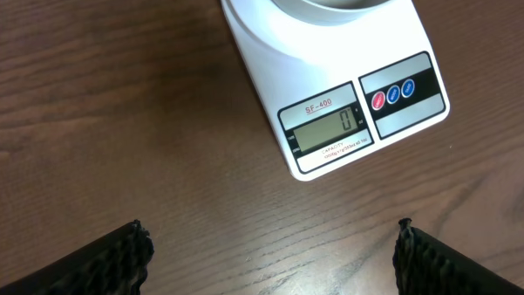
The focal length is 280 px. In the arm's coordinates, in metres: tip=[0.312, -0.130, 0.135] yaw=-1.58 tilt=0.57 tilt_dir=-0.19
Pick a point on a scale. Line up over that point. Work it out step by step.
Scale: at (347, 77)
Where the gripper would land: (253, 200)
Error right in the picture ≈ 0.072 m
Error up in the picture ≈ 0.101 m
Picture right, in the arm's axes = (cos(yaw), sin(yaw)) = (cos(-1.58), sin(-1.58)) = (-0.009, -1.000)
Picture up, in the arm's axes = (-sin(yaw), cos(yaw)) = (1.000, -0.009)
Move = error right × picture right + error up × picture up = 0.072 × (-0.009, -1.000) + 0.101 × (1.000, -0.009) = (0.100, -0.073) m
New position = tip + move = (0.312, -0.130) + (0.100, -0.073) = (0.412, -0.203) m
Length of the move = √(0.100² + (-0.073)²) = 0.124 m
Lined up to begin with (within 0.02 m)? 0.124 ≥ 0.02, so no
